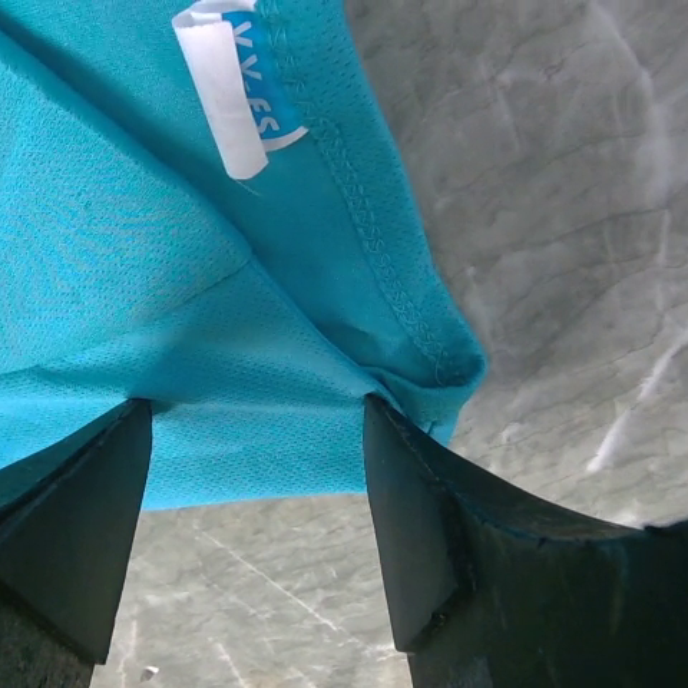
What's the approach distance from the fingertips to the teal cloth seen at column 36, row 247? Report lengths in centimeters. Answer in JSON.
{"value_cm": 1.6}
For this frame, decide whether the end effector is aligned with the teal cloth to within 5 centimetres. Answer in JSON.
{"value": false}
